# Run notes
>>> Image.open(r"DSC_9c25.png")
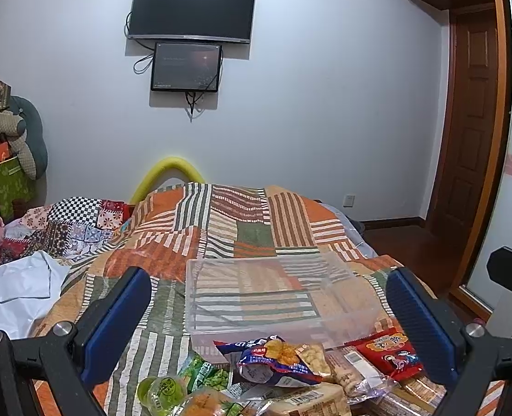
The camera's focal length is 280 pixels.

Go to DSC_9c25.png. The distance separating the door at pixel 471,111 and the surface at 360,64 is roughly 1.0 metres.
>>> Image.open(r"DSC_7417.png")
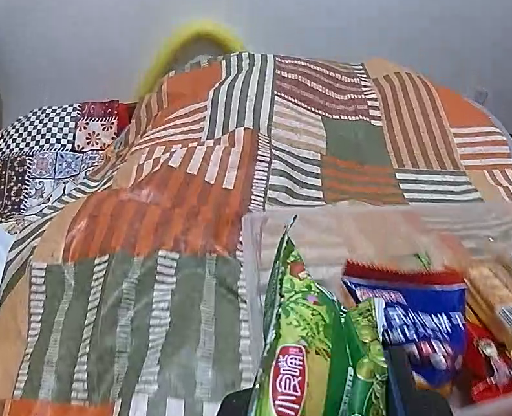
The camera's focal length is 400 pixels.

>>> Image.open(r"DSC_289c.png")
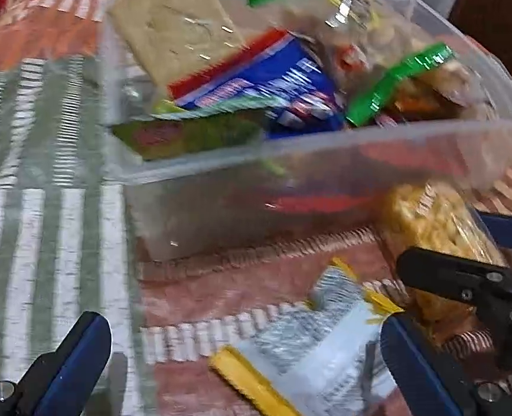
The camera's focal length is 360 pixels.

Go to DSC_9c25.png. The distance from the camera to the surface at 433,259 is 1.8 metres.
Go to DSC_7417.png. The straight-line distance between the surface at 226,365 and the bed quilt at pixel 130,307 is 0.1 metres.
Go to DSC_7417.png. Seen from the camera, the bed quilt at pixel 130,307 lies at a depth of 0.3 metres.
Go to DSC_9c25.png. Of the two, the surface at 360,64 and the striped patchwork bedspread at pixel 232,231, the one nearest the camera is the striped patchwork bedspread at pixel 232,231.
